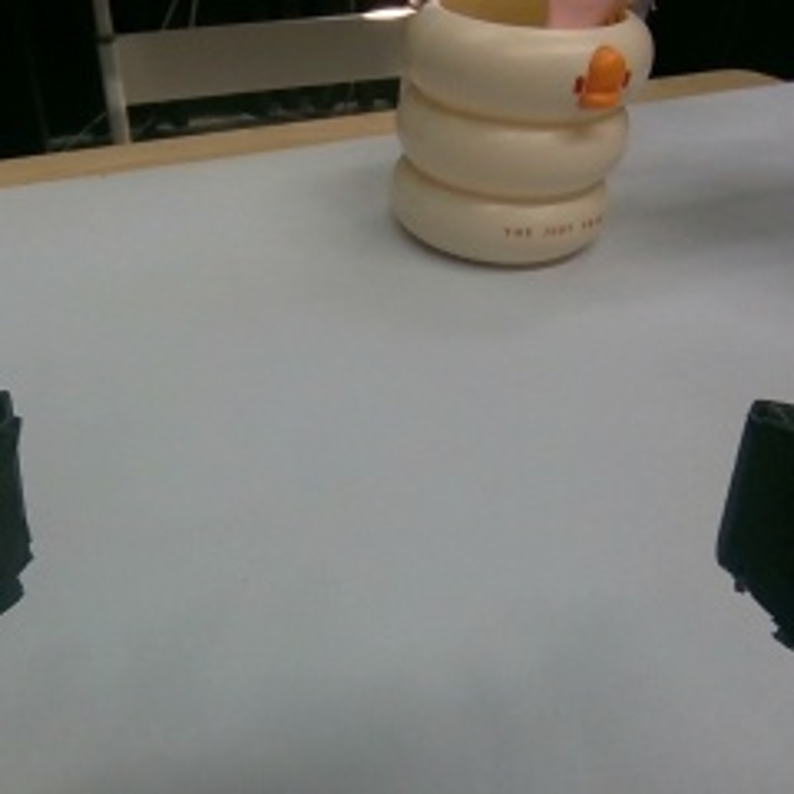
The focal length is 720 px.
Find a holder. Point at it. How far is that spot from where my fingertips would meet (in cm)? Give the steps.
Where the fingertips would meet: at (365, 445), depth ≈ 11.4 cm
Holder: at (517, 140), depth ≈ 28.9 cm
Ahead = object depth - fingertip depth = 28.9 - 11.4 = 17.5 cm
Right of the fingertips ≈ 7.6 cm
Down from the fingertips ≈ -11.1 cm
Straight-line distance = sqrt(ahead^2 + right^2 + down^2) = sqrt(17.5^2 + 7.6^2 + (-11.1)^2) = 22.1 cm
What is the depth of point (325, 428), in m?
0.244
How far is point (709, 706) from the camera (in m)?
0.170
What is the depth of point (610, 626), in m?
0.186
